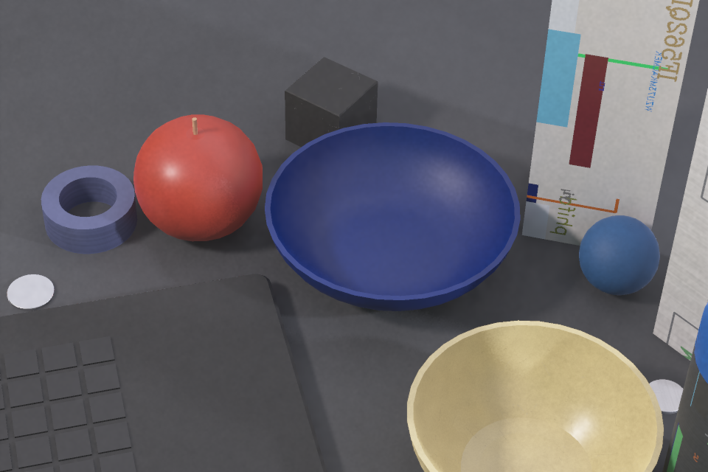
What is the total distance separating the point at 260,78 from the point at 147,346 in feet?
0.775

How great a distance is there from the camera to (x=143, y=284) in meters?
0.868

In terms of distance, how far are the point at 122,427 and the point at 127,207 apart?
0.148 metres

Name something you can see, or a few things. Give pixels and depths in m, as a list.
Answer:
- cube [328, 102]: 0.918 m

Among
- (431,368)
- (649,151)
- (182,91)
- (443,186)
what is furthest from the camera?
(182,91)

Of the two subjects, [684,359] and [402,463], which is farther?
[684,359]

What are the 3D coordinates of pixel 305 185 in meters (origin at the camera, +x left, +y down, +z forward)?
(0.027, -0.028, 0.896)

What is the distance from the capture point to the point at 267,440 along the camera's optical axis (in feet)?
2.557

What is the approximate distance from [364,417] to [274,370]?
5.1 centimetres

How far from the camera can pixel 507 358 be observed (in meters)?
0.798

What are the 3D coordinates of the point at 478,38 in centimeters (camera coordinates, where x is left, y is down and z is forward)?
(-7.9, -12.6, 102.5)

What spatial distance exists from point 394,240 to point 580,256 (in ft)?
0.342

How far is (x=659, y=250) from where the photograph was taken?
0.893 meters

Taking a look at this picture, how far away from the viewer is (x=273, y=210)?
86.5cm

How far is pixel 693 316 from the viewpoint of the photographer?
815mm

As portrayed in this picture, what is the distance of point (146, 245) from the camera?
2.917ft

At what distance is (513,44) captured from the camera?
102.1cm

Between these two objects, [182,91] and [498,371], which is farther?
[182,91]
